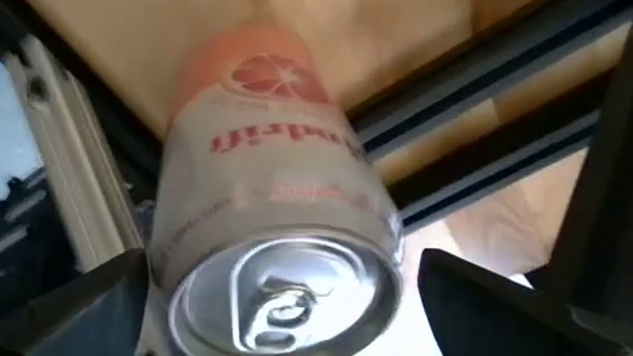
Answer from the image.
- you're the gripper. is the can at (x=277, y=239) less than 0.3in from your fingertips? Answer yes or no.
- No
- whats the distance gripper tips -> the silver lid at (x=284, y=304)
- About 9mm
